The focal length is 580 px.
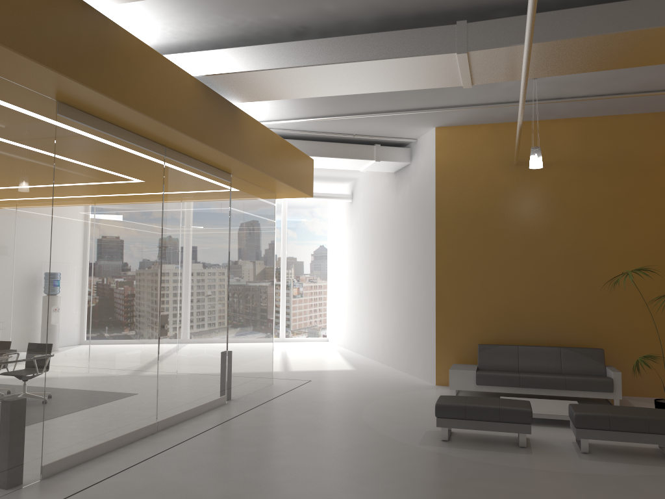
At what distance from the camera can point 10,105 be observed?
182 inches

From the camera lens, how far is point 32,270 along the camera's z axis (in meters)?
4.82

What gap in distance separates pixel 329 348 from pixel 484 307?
265 inches

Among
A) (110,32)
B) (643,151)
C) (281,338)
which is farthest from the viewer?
(281,338)

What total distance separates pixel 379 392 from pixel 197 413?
3.08m

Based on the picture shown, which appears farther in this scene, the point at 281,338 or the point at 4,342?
the point at 281,338

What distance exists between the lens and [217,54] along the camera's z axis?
6.52 meters

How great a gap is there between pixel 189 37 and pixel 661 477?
258 inches

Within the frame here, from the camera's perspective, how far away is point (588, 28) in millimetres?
5422

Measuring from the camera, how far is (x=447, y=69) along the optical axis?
20.4 feet

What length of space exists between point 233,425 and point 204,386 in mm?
939

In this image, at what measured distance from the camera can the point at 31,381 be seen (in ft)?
15.7

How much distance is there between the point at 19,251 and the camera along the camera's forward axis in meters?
4.68

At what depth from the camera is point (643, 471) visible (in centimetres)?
529

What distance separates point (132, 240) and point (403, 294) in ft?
21.3

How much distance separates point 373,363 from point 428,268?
3.32m

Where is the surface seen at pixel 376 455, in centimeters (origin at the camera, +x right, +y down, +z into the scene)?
(44, 204, 570)

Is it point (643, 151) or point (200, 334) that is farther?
point (643, 151)

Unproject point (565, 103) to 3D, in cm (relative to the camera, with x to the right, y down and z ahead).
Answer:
(357, -223, 882)

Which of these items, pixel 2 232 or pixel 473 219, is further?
pixel 473 219

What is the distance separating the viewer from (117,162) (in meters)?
5.92

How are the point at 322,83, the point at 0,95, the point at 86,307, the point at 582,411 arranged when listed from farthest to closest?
the point at 322,83 → the point at 582,411 → the point at 86,307 → the point at 0,95

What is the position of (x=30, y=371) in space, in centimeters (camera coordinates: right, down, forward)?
(-251, 101, 478)
